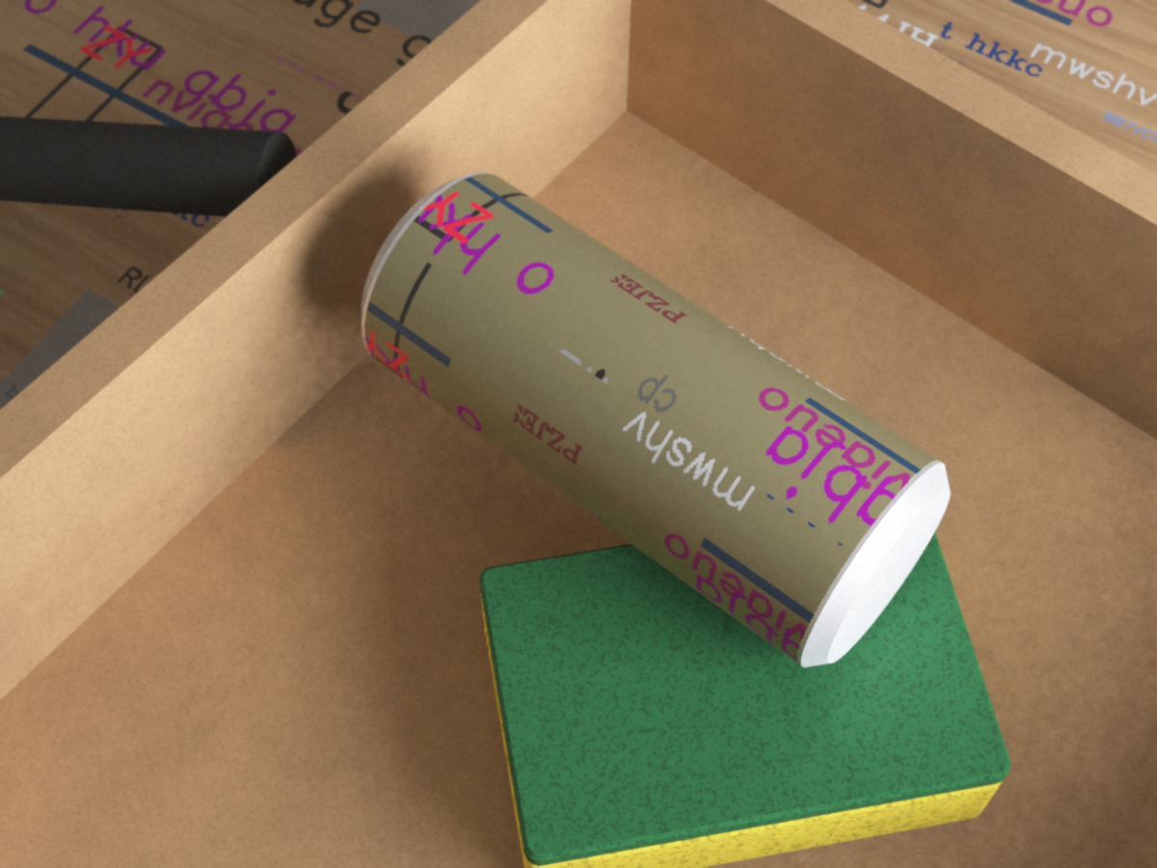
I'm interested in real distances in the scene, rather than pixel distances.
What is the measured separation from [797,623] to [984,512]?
10.9 centimetres

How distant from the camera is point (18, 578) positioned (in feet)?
1.228

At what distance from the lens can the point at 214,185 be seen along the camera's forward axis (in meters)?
0.395

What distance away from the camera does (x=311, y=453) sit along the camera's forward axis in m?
0.433

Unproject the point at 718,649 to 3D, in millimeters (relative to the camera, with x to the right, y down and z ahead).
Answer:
(32, 49, 371)

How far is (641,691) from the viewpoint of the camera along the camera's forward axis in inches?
14.42

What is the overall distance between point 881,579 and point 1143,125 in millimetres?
223

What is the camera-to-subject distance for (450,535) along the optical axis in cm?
42.1

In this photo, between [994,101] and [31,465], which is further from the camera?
[994,101]

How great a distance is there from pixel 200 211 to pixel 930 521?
0.191 meters

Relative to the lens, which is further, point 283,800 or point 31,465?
point 283,800

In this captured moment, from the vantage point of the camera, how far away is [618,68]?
1.553 ft

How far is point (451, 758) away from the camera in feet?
1.283

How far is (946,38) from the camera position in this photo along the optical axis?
51.3 centimetres

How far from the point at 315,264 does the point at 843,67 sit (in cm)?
14.2

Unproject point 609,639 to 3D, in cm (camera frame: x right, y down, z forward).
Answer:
(0.7, 4.7, 37.3)

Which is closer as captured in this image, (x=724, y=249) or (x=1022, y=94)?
(x=724, y=249)
